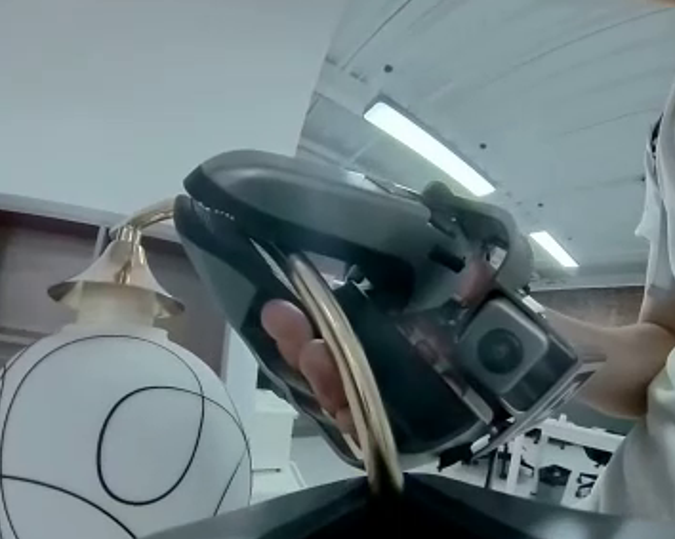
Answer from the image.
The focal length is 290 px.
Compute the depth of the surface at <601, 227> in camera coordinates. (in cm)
314.2 cm.
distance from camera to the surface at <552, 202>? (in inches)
122.3 in.
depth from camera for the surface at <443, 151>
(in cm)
212.2 cm.
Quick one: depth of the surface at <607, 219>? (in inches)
116.0 in.
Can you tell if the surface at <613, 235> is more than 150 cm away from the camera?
Yes.
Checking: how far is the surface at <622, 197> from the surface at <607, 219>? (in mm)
621 mm.
